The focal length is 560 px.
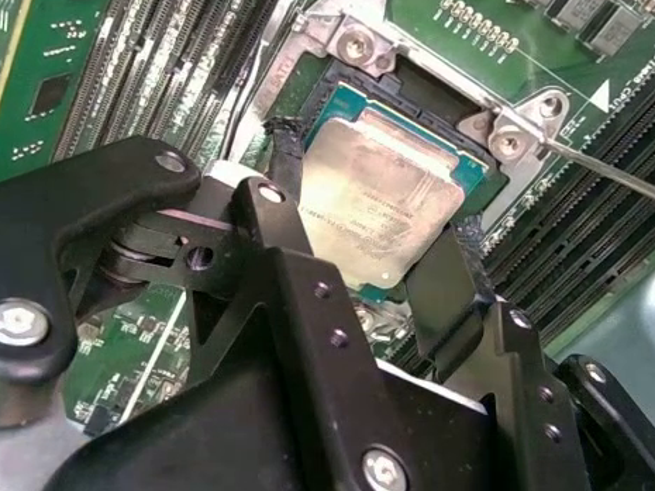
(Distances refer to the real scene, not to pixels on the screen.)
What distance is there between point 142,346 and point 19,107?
0.322 feet

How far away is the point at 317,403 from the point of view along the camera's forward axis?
67 millimetres

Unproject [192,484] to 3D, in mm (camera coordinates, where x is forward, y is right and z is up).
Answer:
(57, -14, -25)

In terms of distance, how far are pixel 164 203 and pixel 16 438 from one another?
48 mm

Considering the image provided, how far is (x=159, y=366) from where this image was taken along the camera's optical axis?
19.8 cm

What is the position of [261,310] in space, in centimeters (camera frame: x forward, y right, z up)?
(8.8, -1.0, -1.0)

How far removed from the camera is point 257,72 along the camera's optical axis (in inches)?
5.44

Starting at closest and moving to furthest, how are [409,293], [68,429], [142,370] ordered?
[68,429] < [409,293] < [142,370]

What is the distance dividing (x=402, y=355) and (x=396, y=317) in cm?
1.8

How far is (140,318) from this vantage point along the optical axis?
186mm

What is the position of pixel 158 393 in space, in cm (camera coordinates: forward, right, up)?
(20.4, -6.2, -5.4)

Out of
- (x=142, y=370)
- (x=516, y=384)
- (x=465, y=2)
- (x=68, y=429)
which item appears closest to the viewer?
(x=68, y=429)

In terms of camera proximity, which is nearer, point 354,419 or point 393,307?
point 354,419

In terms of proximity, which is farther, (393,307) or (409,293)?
(393,307)

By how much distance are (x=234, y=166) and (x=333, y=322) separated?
5.6 cm

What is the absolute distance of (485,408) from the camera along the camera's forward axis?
9.5 cm

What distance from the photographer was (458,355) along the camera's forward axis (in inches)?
4.93

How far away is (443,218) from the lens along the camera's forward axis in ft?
0.486

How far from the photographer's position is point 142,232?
0.321 ft

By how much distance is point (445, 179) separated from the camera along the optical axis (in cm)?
14.2

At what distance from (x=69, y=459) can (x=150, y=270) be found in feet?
0.156

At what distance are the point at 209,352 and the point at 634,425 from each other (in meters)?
0.080

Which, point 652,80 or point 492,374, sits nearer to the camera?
point 492,374
